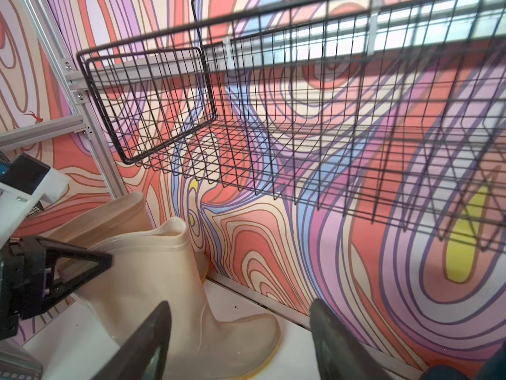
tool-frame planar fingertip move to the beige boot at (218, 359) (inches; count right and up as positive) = (-2, -12)
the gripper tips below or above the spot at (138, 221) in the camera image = below
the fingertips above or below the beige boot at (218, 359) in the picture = above
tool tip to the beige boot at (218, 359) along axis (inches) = 6
